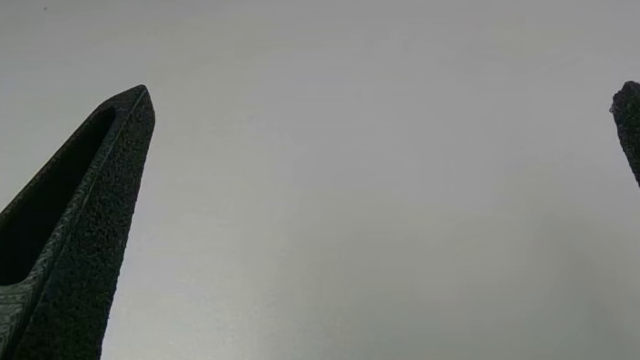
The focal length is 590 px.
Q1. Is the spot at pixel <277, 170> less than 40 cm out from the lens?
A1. yes

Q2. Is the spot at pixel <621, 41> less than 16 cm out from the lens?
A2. no

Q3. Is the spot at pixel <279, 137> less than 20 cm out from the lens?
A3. no

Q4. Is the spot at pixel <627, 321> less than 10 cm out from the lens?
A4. no

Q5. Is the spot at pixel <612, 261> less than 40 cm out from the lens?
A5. yes

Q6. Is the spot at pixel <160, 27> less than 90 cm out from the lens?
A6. yes

